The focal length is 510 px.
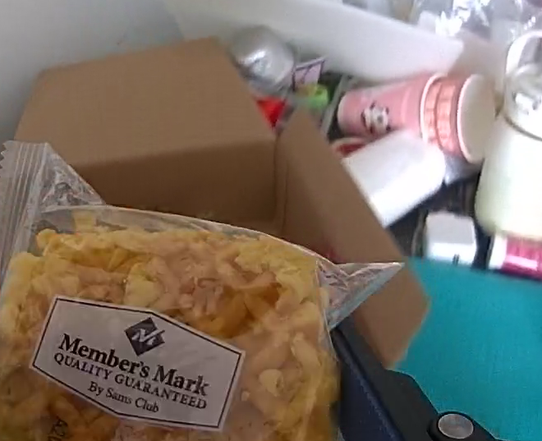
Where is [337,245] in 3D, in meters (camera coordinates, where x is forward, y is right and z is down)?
(0.320, 0.043, 0.016)

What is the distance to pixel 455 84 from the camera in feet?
1.55

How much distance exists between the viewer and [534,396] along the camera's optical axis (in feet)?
1.05

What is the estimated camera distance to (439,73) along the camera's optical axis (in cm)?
50.7

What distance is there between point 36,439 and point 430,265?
38.6 cm

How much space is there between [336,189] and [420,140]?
20.4 centimetres

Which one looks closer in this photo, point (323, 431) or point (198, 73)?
point (323, 431)

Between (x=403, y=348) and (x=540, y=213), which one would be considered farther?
(x=540, y=213)

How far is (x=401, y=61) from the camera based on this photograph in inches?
20.56

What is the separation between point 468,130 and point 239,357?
17.36 inches

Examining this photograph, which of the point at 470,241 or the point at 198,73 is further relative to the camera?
the point at 198,73

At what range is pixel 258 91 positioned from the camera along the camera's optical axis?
1.806ft

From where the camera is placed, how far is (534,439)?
0.29 metres

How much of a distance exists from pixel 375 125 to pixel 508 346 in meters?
0.29

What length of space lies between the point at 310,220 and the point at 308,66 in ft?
0.97

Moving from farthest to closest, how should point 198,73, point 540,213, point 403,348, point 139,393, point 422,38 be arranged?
1. point 198,73
2. point 422,38
3. point 540,213
4. point 403,348
5. point 139,393

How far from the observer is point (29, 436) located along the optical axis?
0.09 m

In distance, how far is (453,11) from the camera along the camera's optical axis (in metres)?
0.54

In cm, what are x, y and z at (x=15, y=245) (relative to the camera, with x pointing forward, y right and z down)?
(11.3, -6.2, 0.7)

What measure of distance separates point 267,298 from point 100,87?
0.47m

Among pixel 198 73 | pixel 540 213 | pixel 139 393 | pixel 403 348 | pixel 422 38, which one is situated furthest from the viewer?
pixel 198 73

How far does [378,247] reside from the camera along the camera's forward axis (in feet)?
0.93

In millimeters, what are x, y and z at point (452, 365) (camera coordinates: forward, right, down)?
(347, 137, 106)
